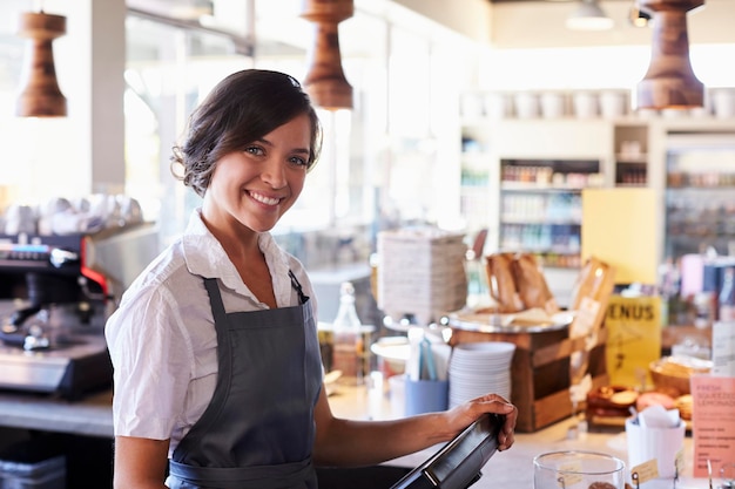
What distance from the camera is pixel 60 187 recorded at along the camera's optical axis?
4.75 meters

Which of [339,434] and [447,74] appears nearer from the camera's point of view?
[339,434]

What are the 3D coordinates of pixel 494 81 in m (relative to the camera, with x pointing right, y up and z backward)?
(1.41, 1.81, -11.11)

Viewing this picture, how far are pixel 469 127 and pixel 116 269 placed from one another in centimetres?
781

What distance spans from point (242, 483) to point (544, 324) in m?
1.48

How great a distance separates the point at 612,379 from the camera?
3.54 m

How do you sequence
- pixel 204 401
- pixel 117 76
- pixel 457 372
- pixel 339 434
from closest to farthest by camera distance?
pixel 204 401
pixel 339 434
pixel 457 372
pixel 117 76

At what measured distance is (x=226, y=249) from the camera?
196cm

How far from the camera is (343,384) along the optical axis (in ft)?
11.5

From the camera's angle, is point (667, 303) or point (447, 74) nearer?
point (667, 303)

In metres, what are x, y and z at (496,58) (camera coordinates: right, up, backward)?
(1.42, 2.06, -11.02)

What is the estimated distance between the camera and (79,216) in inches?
133

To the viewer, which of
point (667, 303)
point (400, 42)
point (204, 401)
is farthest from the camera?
point (400, 42)

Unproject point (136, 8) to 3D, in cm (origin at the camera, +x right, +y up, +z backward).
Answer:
(-129, 132, -559)

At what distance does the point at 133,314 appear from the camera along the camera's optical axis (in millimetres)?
1764

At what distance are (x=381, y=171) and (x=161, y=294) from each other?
26.1 feet

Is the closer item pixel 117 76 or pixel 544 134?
pixel 117 76

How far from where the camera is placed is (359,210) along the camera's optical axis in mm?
9453

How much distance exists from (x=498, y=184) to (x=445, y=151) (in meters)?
0.78

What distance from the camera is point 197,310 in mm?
1851

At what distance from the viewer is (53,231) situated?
3404 millimetres

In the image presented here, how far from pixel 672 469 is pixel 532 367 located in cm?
59

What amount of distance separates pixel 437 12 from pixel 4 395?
21.3ft
